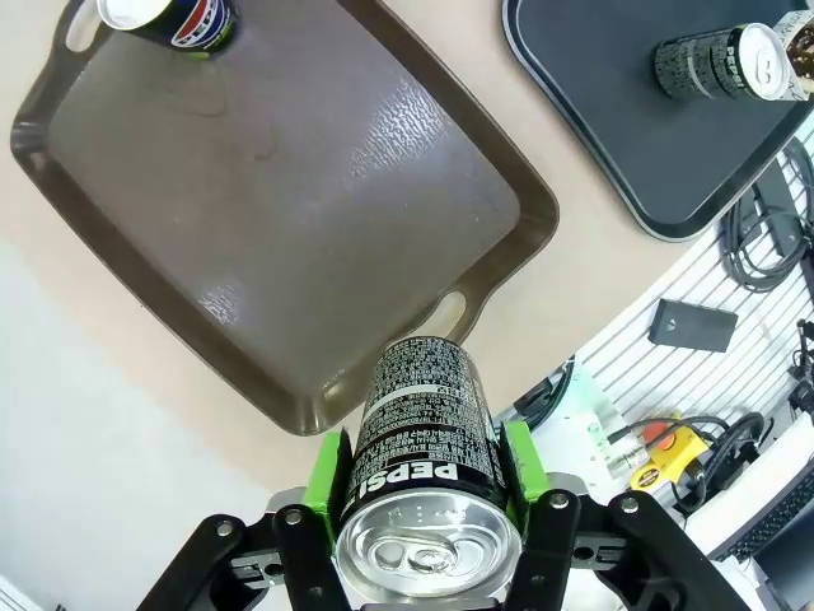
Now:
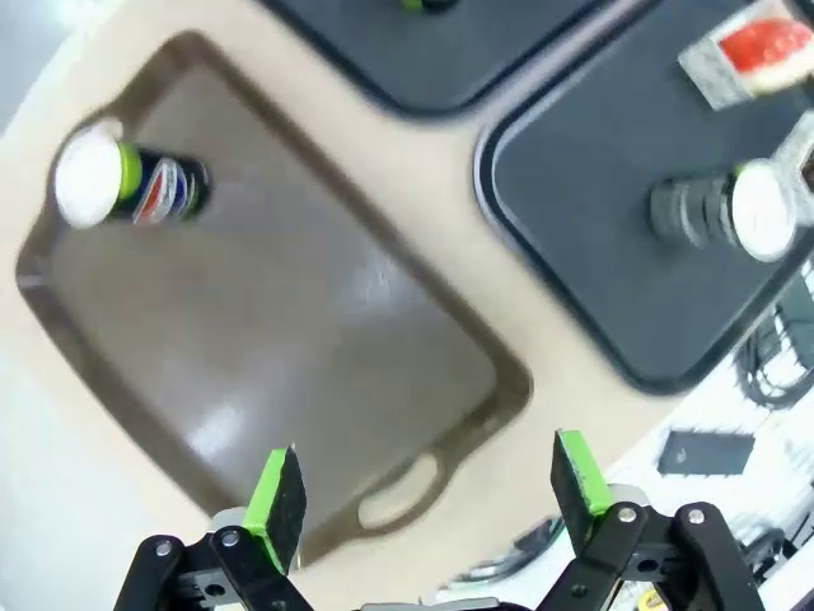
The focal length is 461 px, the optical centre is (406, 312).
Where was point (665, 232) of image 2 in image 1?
[671, 84]
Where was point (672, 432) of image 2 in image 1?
[662, 300]
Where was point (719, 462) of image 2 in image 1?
[705, 338]
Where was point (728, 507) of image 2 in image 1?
[712, 385]
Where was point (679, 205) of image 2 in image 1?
[686, 55]
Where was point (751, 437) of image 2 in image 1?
[733, 314]
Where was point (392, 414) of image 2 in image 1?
[419, 246]
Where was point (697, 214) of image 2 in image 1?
[704, 62]
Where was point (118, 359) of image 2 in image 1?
[123, 215]
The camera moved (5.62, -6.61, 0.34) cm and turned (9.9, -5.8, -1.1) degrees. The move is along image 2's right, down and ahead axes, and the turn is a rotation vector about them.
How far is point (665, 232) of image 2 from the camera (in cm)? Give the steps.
Same point in image 1: (671, 84)
Lens distortion: too large to triangulate
Depth by eye ≈ 28.9 cm
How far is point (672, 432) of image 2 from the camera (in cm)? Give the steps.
Same point in image 1: (662, 300)
Lens distortion: too large to triangulate
Depth by eye ≈ 49.8 cm
